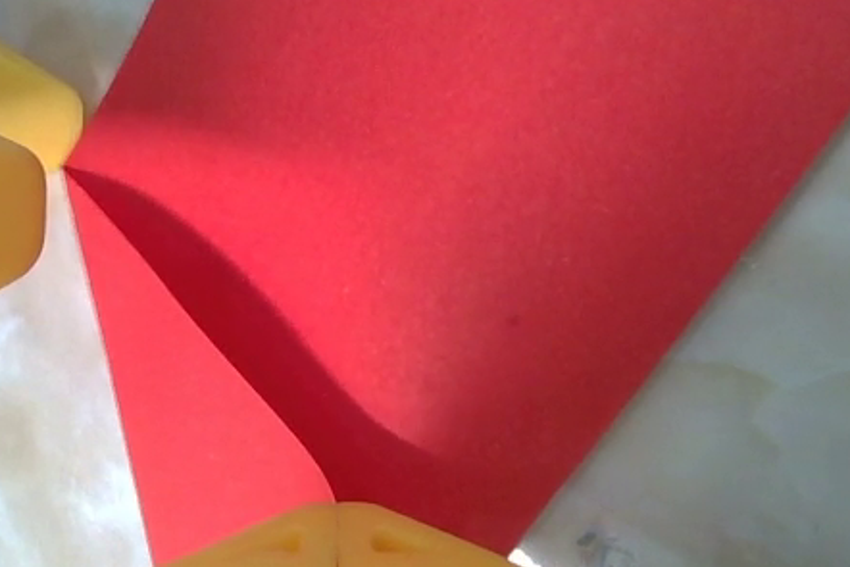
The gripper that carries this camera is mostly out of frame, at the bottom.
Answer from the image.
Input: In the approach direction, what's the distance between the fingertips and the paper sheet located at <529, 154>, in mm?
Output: Around 26 millimeters
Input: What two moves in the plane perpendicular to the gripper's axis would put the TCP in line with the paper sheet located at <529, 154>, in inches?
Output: Right 1.0 inches, then up 1.6 inches
